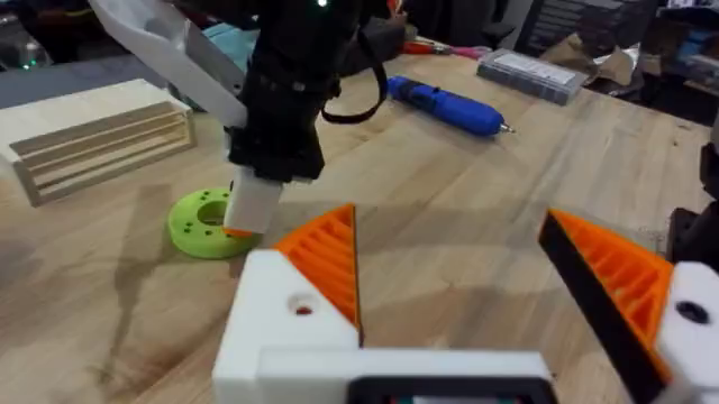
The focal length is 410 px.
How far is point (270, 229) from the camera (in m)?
0.412
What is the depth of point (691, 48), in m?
1.466
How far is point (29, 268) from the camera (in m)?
0.341
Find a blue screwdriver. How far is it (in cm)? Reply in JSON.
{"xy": [467, 113], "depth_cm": 61.4}
